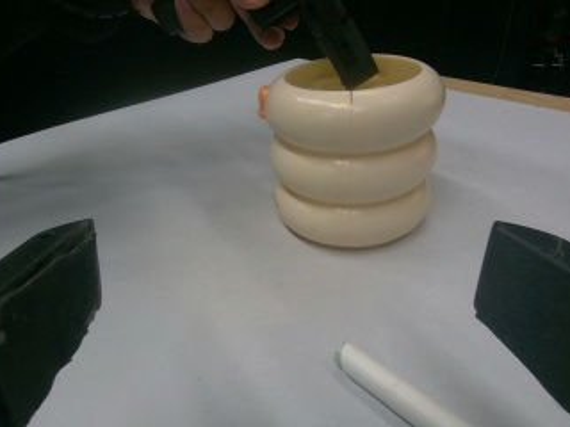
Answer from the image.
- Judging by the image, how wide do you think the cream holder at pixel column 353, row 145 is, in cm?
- 9.2 cm
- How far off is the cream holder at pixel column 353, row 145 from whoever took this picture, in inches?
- 7.9 in
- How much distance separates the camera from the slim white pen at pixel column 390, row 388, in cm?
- 15.5 cm
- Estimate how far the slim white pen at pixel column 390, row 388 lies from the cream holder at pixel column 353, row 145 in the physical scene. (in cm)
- 11.5 cm
